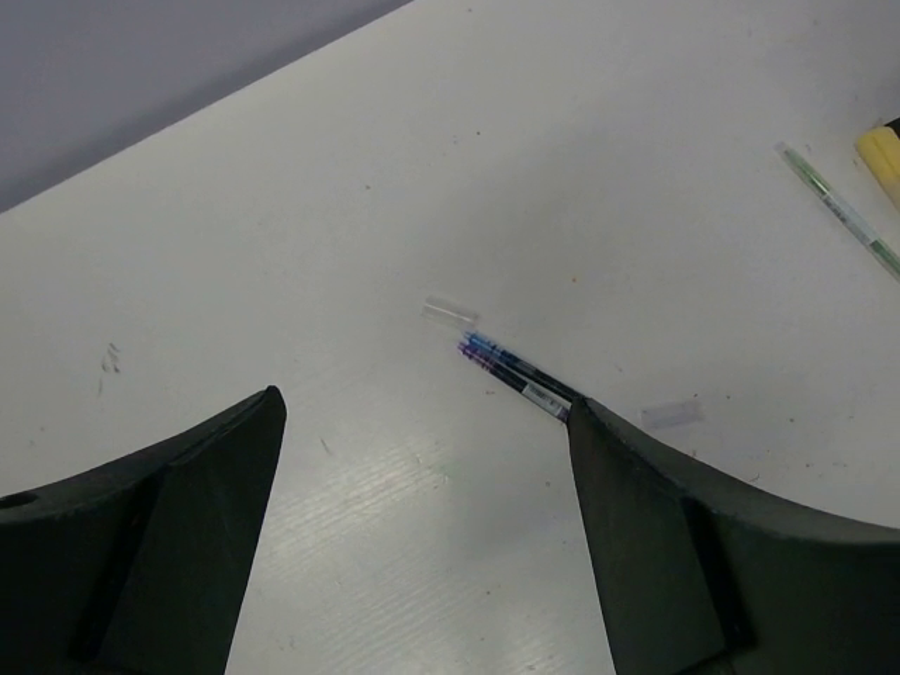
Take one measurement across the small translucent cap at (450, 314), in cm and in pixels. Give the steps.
Actual size ≈ 4.0 cm
Opposite edges: (425, 305), (474, 323)
Apparent size = √((474 − 425)² + (323 − 305)²) = 52 px
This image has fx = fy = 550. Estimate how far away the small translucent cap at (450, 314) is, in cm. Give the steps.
Distance from the camera = focal length × actual size ÷ apparent size = 550 × 4.0 ÷ 52 = 42.3 cm
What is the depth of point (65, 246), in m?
0.459
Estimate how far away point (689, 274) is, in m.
0.412
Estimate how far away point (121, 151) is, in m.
0.479
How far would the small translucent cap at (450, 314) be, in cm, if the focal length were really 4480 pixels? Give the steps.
Distance from the camera = focal length × actual size ÷ apparent size = 4480 × 4.0 ÷ 52 = 344.6 cm
